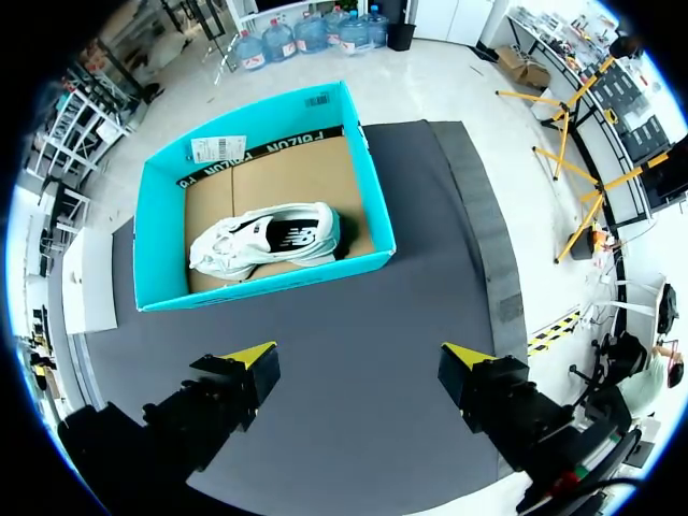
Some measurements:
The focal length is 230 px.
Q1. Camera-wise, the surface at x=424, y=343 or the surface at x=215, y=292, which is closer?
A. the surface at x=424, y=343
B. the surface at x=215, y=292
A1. B.

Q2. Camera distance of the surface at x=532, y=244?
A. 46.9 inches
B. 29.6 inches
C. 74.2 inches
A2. A.

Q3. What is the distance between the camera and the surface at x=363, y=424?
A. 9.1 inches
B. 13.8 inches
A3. B.

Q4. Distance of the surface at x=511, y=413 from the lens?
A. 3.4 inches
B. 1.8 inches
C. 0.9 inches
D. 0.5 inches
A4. B.

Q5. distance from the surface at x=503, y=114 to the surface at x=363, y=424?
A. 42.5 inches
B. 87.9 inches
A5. B.

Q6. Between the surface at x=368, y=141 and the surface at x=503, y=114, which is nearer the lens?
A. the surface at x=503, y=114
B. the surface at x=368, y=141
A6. B.

